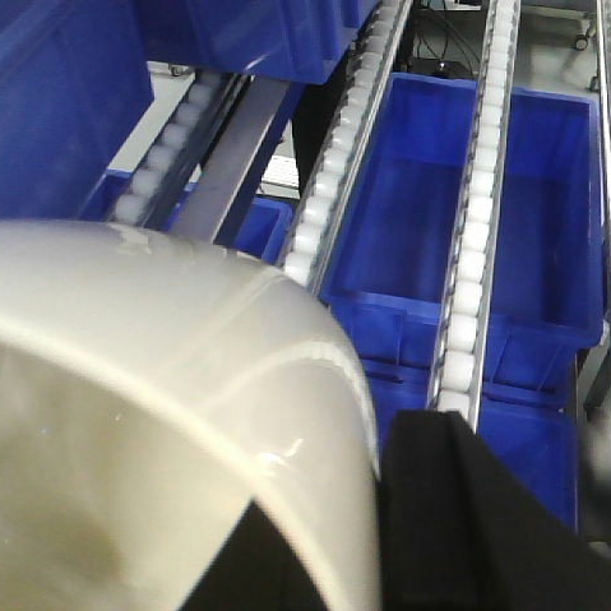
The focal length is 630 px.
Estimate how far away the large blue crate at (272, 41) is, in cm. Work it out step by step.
Actual size ~ 20.0 cm
Edge pixels: (146, 41), (350, 41)
Size in the image = 350 - 146 = 204 px
Distance from the camera = focal length * actual size / size in the image = 630 * 20.0 / 204 = 61.8 cm
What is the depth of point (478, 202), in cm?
58.9
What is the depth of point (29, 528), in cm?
14.9
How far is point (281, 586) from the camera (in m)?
0.072
